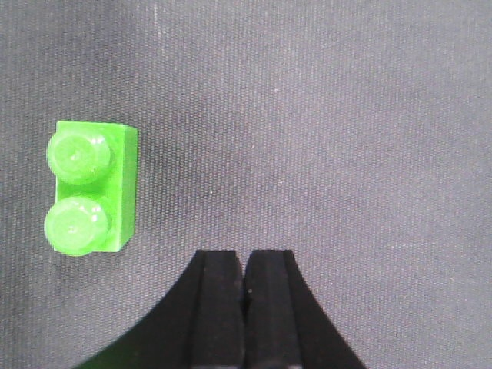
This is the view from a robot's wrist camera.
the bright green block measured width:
4.2 cm
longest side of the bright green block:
6.1 cm
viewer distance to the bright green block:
17.4 cm
